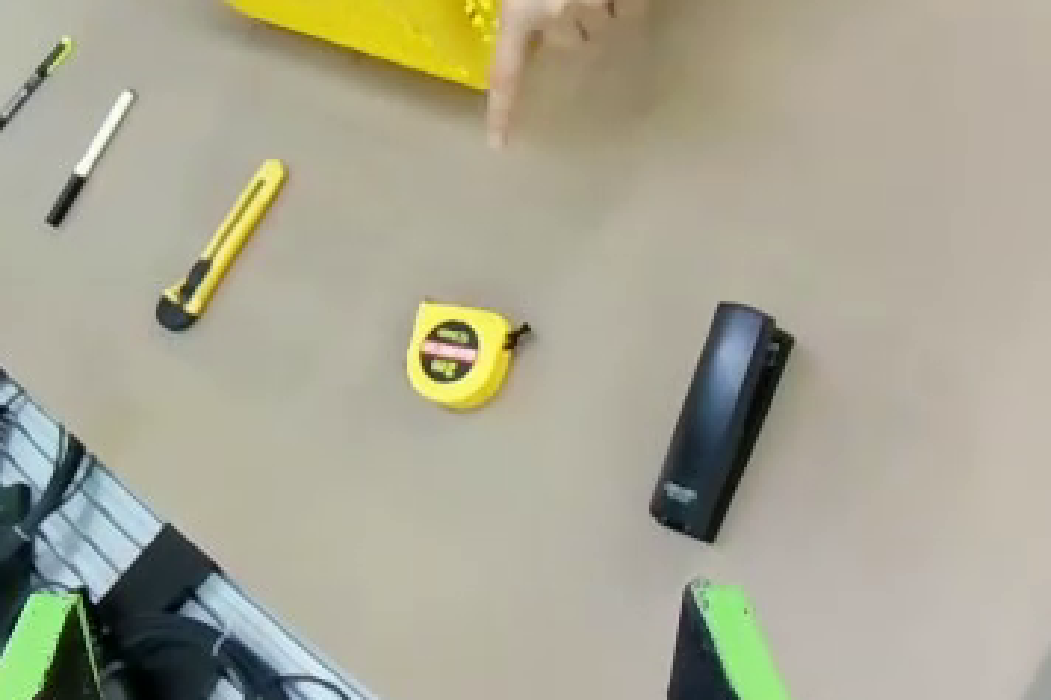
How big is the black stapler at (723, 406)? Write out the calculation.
Actual size ≈ 11.3 cm
Edge pixels: (676, 527), (761, 313)
Apparent size = sqrt((761 - 676)^2 + (527 - 313)^2) = 230 px
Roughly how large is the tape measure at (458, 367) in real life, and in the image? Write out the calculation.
Actual size ≈ 5.9 cm
Edge pixels: (446, 406), (477, 311)
Apparent size = sqrt((477 - 446)^2 + (406 - 311)^2) = 100 px
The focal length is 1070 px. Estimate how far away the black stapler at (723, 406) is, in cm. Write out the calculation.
Distance = focal length * actual size / apparent size = 1070 * 11.3 / 230 = 52.6 cm
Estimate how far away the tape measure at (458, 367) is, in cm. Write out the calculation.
Distance = focal length * actual size / apparent size = 1070 * 5.9 / 100 = 63.1 cm
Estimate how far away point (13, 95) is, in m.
1.018
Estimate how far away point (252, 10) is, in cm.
83.7
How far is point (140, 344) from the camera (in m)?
0.783
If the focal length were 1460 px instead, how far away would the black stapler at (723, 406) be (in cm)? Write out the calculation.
Distance = focal length * actual size / apparent size = 1460 * 11.3 / 230 = 71.7 cm
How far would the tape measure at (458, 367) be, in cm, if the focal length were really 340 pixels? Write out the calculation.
Distance = focal length * actual size / apparent size = 340 * 5.9 / 100 = 20.1 cm
